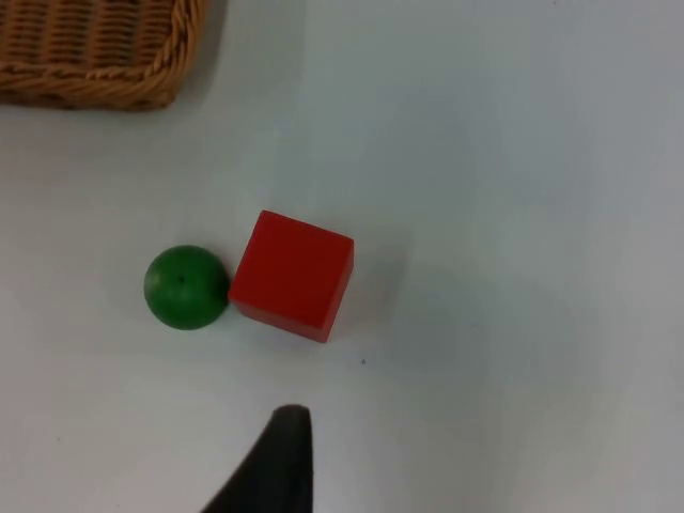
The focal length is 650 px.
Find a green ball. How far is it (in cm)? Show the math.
Pixel: (187, 286)
Edge pixels: (186, 245), (186, 329)
Size in the image = 329 - 245 = 84 px
Physical size ~ 4.4 cm
Distance from the camera = focal length * physical size / size in the image = 650 * 4.4 / 84 = 34.0 cm
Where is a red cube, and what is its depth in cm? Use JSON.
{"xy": [291, 274], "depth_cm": 32.0}
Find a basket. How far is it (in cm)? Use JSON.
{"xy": [97, 55], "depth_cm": 39.4}
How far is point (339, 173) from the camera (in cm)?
38.8
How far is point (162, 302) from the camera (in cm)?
32.9
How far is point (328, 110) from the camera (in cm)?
39.9
